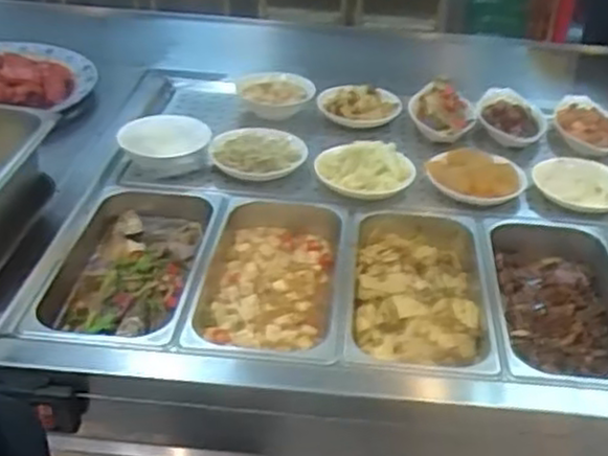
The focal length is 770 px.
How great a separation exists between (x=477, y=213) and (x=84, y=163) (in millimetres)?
597

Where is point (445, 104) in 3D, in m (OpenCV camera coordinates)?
(0.243, -0.213, 1.310)

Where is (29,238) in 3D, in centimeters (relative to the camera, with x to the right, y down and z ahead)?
(-35.2, 1.4, 100.0)

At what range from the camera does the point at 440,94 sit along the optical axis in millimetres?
1334

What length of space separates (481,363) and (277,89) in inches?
25.79

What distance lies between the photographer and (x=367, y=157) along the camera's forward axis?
43.31 inches

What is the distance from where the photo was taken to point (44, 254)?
0.98 metres

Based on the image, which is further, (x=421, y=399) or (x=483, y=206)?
(x=483, y=206)

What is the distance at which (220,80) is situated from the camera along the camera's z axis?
142.6 centimetres

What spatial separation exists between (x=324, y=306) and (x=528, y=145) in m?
0.52

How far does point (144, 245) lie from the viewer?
1.04 metres

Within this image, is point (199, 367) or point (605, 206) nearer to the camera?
point (199, 367)

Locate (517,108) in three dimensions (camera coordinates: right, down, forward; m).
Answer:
(0.369, -0.207, 1.312)

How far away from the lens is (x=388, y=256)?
102.1 cm

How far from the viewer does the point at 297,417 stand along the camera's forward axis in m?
0.79

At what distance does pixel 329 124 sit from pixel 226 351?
0.57m

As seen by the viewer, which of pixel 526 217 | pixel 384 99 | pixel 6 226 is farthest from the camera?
pixel 384 99

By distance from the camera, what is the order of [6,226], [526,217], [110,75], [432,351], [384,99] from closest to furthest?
[432,351] → [6,226] → [526,217] → [384,99] → [110,75]

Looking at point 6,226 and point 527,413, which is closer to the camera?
point 527,413

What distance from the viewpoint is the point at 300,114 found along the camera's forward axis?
1299 mm

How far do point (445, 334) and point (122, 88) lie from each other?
81.2 centimetres

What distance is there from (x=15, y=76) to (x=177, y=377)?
0.68m

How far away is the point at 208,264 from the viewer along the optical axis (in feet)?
3.26
